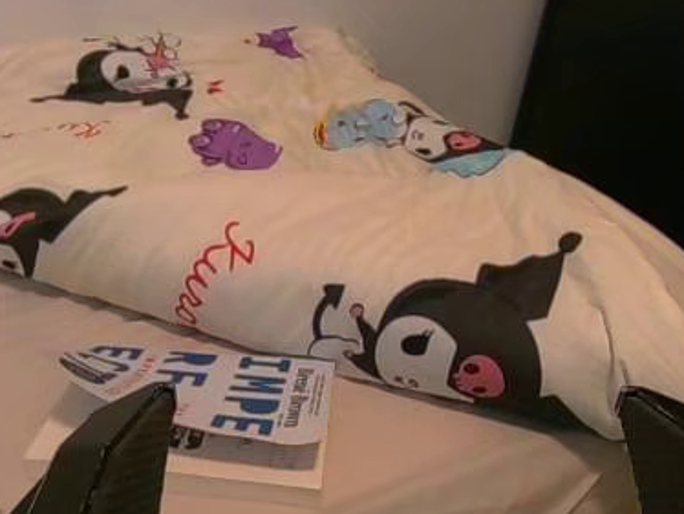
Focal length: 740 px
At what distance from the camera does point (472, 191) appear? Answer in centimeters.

67.6 centimeters

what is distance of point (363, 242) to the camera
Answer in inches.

23.7 inches

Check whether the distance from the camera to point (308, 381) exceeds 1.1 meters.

no

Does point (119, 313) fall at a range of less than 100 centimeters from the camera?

yes

